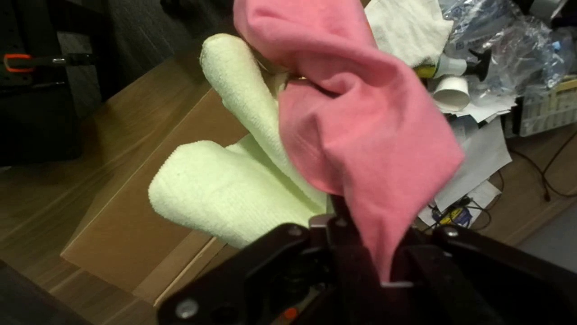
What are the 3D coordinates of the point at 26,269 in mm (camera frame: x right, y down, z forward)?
(-622, 249, 783)

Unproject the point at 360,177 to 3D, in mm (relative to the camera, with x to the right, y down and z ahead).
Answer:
(28, 5, 133)

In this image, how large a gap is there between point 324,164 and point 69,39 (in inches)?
56.58

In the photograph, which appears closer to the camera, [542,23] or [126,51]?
[542,23]

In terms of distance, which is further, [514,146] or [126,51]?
[126,51]

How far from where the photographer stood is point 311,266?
4.78 inches

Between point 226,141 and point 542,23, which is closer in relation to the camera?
point 226,141

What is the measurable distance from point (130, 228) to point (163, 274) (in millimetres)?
109

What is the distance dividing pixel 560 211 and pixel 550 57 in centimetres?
71.7

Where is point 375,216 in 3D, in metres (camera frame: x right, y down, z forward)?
(0.033, 0.020, 0.127)

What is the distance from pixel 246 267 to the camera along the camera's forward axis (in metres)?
0.101

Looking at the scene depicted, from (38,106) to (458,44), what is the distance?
917 millimetres

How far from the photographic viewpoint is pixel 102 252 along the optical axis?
55.6cm

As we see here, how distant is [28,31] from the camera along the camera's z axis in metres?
0.558

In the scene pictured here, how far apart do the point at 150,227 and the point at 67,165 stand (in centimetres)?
32.6

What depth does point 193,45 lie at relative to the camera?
2.410ft

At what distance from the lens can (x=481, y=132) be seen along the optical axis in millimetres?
971

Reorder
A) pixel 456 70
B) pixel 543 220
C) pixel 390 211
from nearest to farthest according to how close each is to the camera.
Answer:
pixel 390 211, pixel 456 70, pixel 543 220

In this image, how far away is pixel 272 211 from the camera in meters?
0.166

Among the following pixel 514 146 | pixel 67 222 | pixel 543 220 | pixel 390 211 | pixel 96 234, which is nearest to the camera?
pixel 390 211

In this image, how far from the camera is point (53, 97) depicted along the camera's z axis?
0.601m

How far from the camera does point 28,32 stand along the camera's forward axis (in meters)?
0.559

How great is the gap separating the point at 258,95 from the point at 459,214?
3.716 feet
